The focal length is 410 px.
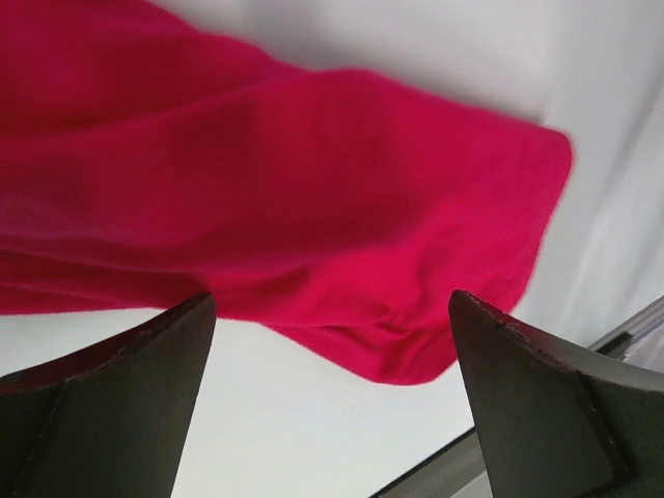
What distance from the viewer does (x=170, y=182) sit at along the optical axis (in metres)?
0.13

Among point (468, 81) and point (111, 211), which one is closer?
point (111, 211)

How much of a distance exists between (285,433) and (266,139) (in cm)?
18.9

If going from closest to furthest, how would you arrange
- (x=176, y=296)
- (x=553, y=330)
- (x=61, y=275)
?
1. (x=61, y=275)
2. (x=176, y=296)
3. (x=553, y=330)

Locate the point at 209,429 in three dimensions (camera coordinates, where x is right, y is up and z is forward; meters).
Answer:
(-0.067, -0.093, 0.213)

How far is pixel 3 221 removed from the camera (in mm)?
111

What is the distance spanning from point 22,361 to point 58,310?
27 mm

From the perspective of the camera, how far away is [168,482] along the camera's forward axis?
108 mm

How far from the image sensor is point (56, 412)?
65mm

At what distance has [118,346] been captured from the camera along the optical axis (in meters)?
0.09

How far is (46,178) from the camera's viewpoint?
0.369 feet

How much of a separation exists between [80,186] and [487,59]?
17.3 centimetres

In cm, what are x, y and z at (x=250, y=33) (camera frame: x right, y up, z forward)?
(-2.7, 7.0, 12.9)

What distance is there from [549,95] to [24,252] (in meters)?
0.25

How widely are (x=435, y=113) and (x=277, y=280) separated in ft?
0.32

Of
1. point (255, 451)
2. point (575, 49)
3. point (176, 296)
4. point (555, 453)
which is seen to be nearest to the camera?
point (555, 453)

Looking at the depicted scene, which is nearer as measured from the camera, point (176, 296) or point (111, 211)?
point (111, 211)

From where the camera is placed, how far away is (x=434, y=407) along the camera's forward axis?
0.35m

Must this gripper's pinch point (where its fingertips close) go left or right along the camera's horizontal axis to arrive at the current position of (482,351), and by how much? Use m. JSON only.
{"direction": "right", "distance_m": 0.045}

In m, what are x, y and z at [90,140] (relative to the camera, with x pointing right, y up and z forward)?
(-0.070, 0.032, 0.115)

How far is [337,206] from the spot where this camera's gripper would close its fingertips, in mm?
39

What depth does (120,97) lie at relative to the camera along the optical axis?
4.61 inches

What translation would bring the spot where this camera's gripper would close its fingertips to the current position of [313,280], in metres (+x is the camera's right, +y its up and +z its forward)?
(-0.007, 0.006, 0.024)

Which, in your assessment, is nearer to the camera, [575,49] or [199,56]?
[199,56]

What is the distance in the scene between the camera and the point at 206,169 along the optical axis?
0.440ft

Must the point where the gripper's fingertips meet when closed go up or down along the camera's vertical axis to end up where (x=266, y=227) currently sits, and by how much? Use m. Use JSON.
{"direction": "up", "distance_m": 0.027}

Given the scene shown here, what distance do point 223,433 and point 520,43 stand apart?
249 millimetres
